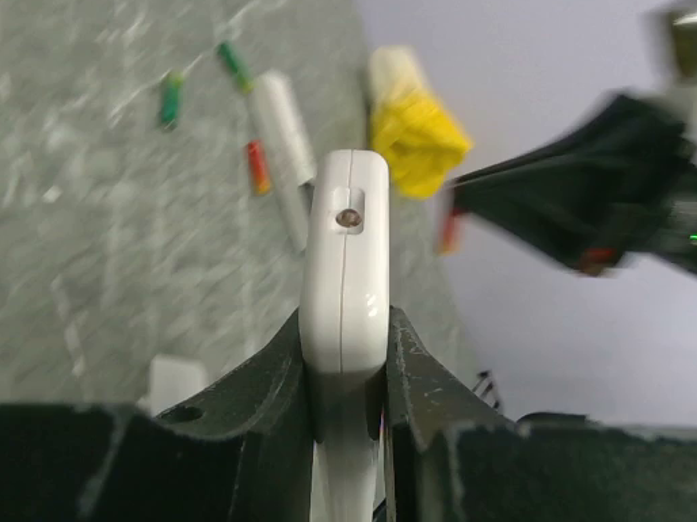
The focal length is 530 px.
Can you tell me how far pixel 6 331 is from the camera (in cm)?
22.6

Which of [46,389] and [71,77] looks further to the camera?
[71,77]

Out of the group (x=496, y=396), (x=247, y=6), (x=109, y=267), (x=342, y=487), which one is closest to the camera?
(x=342, y=487)

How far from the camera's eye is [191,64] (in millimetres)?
399

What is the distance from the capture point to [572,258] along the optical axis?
11.82 inches

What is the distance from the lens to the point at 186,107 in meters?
0.38

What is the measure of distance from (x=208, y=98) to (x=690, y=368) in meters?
0.69

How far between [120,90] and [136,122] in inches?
0.83

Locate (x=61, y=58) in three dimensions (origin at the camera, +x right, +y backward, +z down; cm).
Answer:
(-15.7, -29.5, -11.1)

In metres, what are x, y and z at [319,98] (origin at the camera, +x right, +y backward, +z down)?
(-0.032, -0.589, -0.181)

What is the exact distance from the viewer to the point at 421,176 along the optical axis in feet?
2.38

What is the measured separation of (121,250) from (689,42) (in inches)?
12.57

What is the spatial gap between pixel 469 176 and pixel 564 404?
57.1cm

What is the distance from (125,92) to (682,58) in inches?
12.72

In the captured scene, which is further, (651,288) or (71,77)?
(651,288)

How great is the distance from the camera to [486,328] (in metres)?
0.80

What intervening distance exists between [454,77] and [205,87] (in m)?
0.50

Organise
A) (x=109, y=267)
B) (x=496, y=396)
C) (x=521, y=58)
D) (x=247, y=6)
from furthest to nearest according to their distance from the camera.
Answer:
(x=496, y=396)
(x=521, y=58)
(x=247, y=6)
(x=109, y=267)

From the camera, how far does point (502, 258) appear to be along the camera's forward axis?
782 mm

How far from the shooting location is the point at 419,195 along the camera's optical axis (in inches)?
29.17

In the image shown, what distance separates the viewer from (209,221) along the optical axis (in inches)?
14.17

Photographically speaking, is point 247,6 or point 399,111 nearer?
point 247,6

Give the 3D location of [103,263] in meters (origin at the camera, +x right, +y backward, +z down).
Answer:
(-0.125, -0.277, 0.001)
